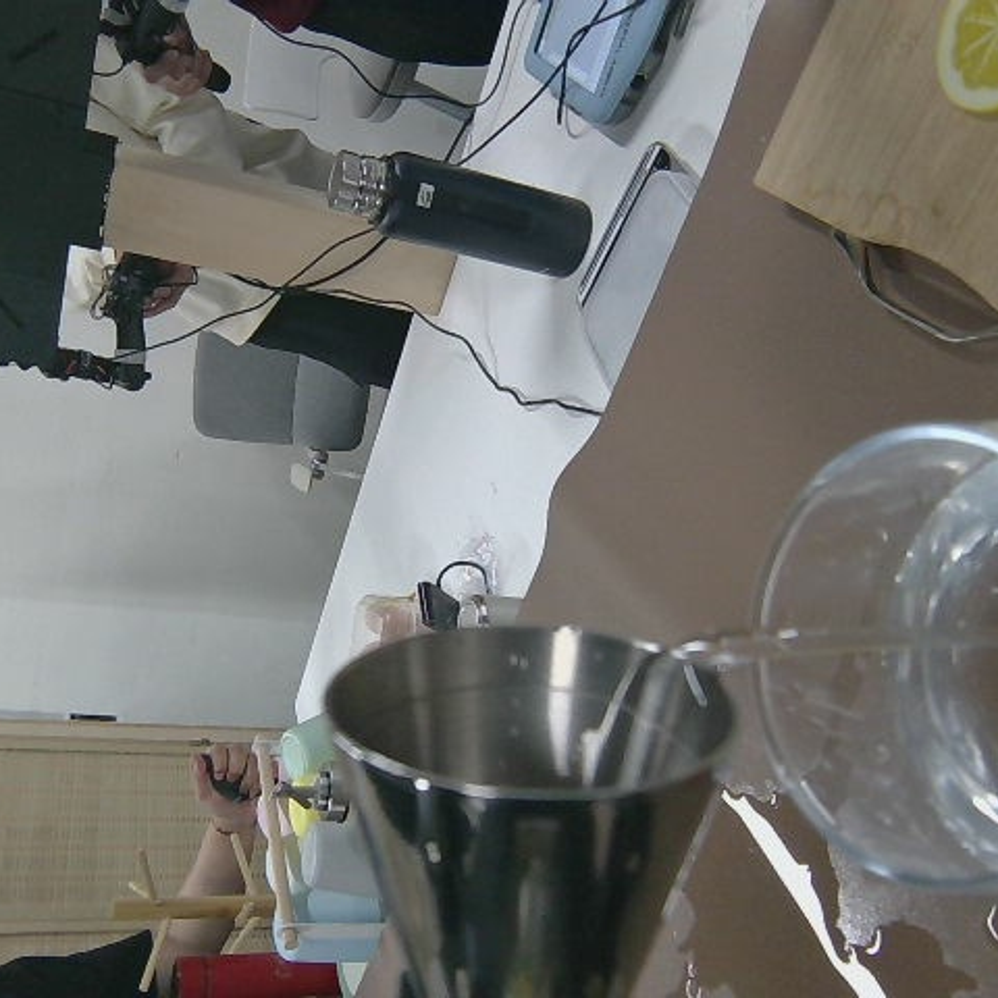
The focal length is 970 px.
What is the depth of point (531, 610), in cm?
64.6
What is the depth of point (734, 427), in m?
0.47
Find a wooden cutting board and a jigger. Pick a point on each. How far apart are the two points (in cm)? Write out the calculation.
Wooden cutting board: at (874, 154), depth ~ 38.6 cm
Jigger: at (481, 830), depth ~ 17.2 cm
Gap across the image ~ 26.0 cm
Depth gap = 38.6 - 17.2 = 21.4 cm
Distance = sqrt(gap across the image**2 + depth gap**2) = sqrt(26.0**2 + 21.4**2) = 33.7 cm
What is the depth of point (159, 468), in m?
2.60
